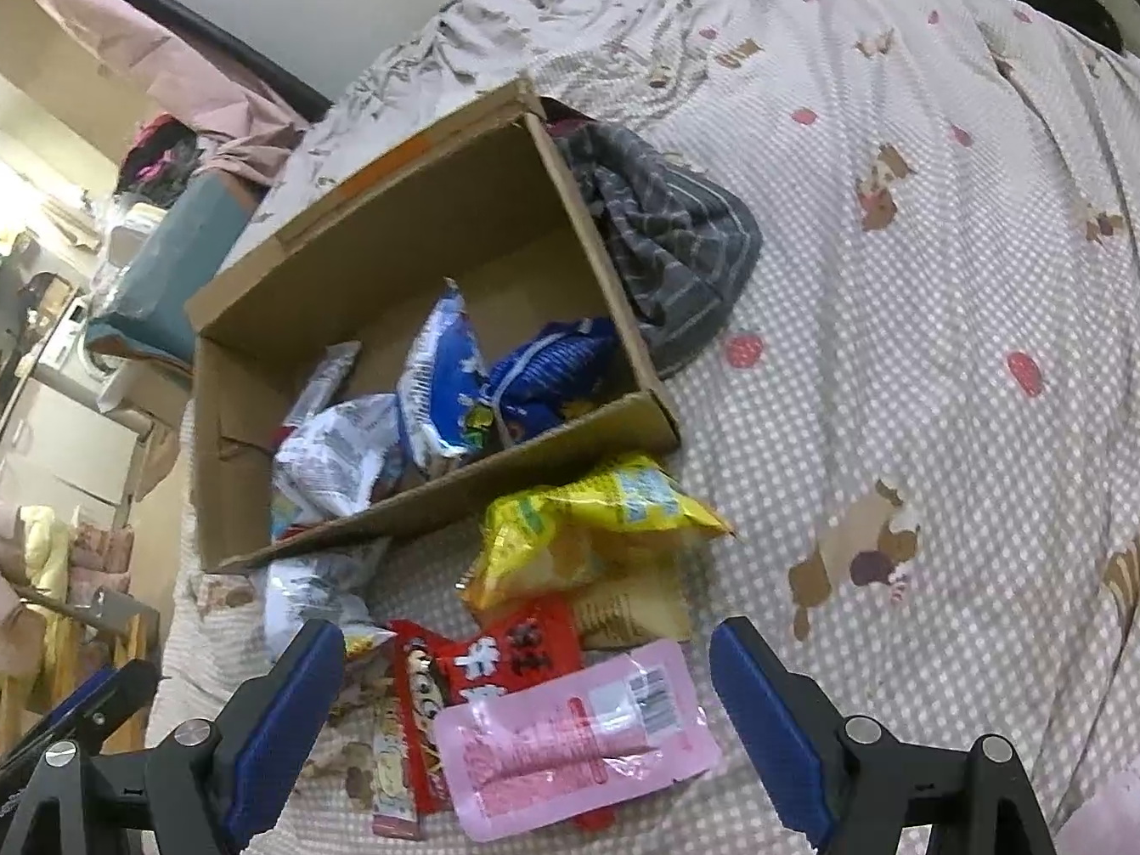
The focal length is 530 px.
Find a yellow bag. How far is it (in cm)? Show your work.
Location: (545, 537)
Endpoints: (474, 563), (685, 495)
Span in the image = √((685 - 474)² + (563 - 495)²) = 222 px
Real span ≈ 8.1 cm
Depth = focal length × real span / span in the image = 530 × 8.1 / 222 = 19.3 cm
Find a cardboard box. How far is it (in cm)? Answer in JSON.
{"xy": [474, 200], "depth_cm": 28.5}
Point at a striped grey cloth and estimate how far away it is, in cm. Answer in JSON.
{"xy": [682, 242], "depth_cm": 25.5}
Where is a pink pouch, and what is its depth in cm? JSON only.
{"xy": [606, 733], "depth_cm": 18.8}
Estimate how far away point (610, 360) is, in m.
0.26
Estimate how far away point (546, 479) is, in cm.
24.1
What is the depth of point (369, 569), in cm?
28.0
